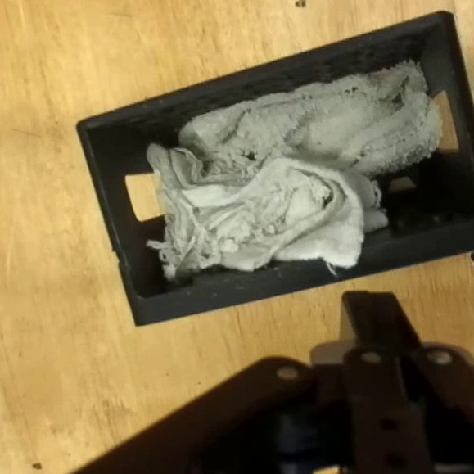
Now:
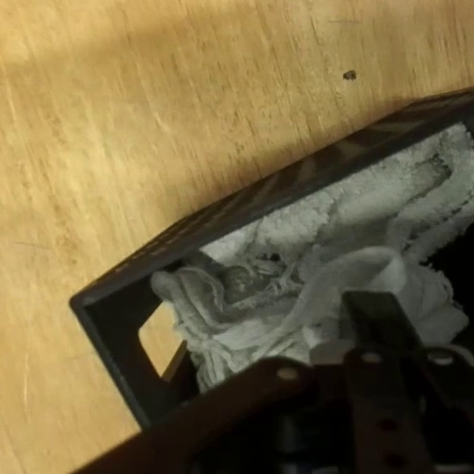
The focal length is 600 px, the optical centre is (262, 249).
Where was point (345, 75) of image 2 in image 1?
[296, 3]
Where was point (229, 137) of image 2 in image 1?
[196, 51]
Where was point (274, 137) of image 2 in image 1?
[234, 53]
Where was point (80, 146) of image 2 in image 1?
[73, 51]
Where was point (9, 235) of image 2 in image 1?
[8, 123]
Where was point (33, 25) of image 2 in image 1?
out of view
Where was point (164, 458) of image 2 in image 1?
on the gripper
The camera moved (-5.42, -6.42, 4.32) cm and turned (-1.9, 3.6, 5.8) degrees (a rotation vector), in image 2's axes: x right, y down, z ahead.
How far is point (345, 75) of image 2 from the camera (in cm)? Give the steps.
Match in image 1: (296, 3)
Lens distortion: small
Without the rotation = (296, 3) rotated by (1.9, -3.6, -5.8) degrees = (232, -21)
Shift in x = 232 − 345 = -113 px
Pixels from centre = 232 − 262 = -30 px
Depth = (focal length × move right − pixels from centre × move ahead) / shift = (600 × (-5.42) − (-30) × 4.32) / (-113) = (-3252 − (-129.6)) / (-113) = -3122.4 / (-113) = 27.6 cm
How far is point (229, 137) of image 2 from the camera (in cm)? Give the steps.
Match in image 1: (196, 51)
Lens distortion: small
Without the rotation = (196, 51) rotated by (1.9, -3.6, -5.8) degrees = (135, 36)
Shift in y = 36 − 137 = -101 px
Pixels from centre = 36 − 249 = -213 px
Depth = (focal length × move down − pixels from centre × move ahead) / shift = (600 × (-6.42) − (-213) × 4.32) / (-101) = (-3852 − (-920.16)) / (-101) = -2931.84 / (-101) = 29.0 cm
